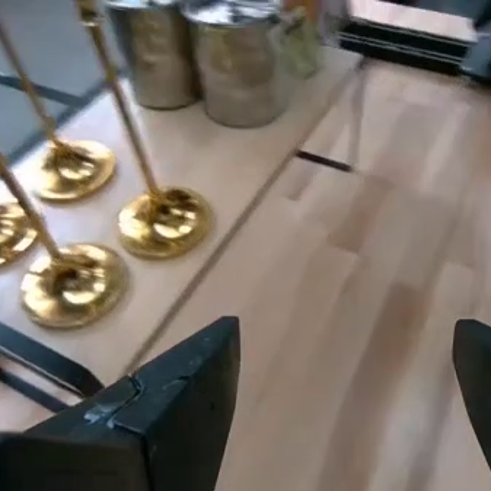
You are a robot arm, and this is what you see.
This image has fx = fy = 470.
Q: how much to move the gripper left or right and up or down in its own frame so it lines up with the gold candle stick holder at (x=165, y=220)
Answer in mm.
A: left 111mm, down 29mm
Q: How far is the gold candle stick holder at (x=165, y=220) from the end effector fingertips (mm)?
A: 256mm
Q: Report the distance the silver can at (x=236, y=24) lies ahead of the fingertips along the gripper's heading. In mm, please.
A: 277mm
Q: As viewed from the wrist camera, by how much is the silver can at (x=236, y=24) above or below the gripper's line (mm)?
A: up 103mm
